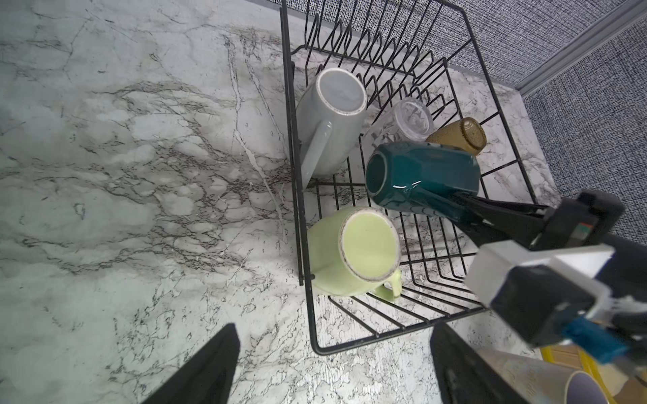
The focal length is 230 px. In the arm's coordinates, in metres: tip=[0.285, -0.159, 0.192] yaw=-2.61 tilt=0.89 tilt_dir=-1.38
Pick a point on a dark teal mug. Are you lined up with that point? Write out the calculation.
Dark teal mug: pixel (416, 174)
Spot straight below the gripper: (268, 309)
Error right in the picture ~ 0.100 m
Error up in the picture ~ 0.109 m
Picture right, in the arm's axes = (cos(yaw), sin(yaw)) = (cos(-2.61), sin(-2.61)) = (-0.862, -0.507)
Picture up, in the arm's axes = (-sin(yaw), cos(yaw)) = (0.507, -0.862)
Move = error right * picture right + error up * picture up = 0.100 * (-0.862, -0.507) + 0.109 * (0.507, -0.862) = (-0.031, -0.145) m
Goal = tip + move = (0.285, -0.159) + (-0.031, -0.145) = (0.254, -0.304) m
Length of the move = sqrt((-0.031)**2 + (-0.145)**2) = 0.148 m
Lined up (within 0.02 m)? 0.148 >= 0.02, so no
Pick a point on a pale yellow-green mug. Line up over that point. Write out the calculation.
Pale yellow-green mug: pixel (353, 240)
Spot straight below the gripper: (268, 309)
Error right in the picture ~ 0.039 m
Error up in the picture ~ 0.050 m
Picture right, in the arm's axes = (cos(yaw), sin(yaw)) = (cos(-2.61), sin(-2.61)) = (-0.862, -0.507)
Picture up, in the arm's axes = (-sin(yaw), cos(yaw)) = (0.507, -0.862)
Move = error right * picture right + error up * picture up = 0.039 * (-0.862, -0.507) + 0.050 * (0.507, -0.862) = (-0.008, -0.063) m
Goal = tip + move = (0.285, -0.159) + (-0.008, -0.063) = (0.277, -0.222) m
Length of the move = sqrt((-0.008)**2 + (-0.063)**2) = 0.064 m
Lined up before the move (within 0.02 m)? 0.064 >= 0.02, so no
